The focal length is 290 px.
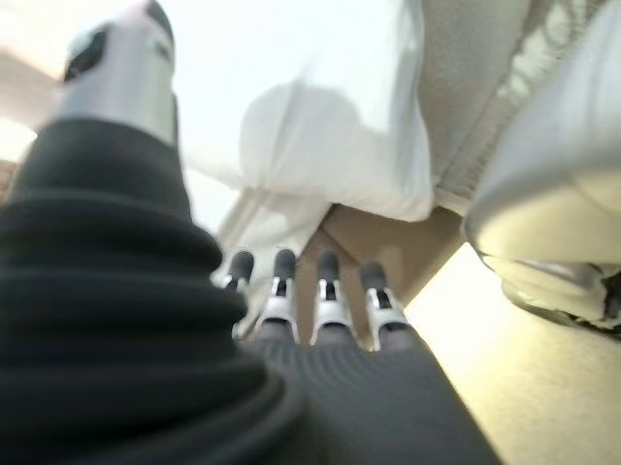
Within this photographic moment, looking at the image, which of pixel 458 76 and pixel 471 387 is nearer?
pixel 458 76

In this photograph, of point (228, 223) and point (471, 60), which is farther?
point (228, 223)

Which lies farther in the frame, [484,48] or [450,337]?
[450,337]

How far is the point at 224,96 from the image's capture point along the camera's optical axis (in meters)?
0.318

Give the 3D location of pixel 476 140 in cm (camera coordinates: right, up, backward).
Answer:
(21.0, 10.5, -31.2)

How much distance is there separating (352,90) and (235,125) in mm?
125

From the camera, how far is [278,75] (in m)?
0.288

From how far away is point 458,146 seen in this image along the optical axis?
31.4 centimetres

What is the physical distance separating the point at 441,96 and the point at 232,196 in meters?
0.276

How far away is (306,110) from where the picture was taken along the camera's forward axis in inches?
11.26

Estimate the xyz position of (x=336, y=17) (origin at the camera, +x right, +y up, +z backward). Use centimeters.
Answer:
(4.9, 20.2, -26.5)

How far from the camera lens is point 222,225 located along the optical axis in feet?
1.387

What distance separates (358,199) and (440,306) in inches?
10.89

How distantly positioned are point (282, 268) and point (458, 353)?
0.443 m

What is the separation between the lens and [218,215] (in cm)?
41.8

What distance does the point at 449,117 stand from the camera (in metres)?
0.305

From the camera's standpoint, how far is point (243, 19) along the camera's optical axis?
30.6 cm

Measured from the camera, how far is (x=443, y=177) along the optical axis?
1.084 ft

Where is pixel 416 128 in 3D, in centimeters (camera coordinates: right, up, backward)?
(12.6, 10.3, -27.3)

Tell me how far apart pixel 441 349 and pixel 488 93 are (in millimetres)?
388

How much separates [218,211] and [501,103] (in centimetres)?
35.7
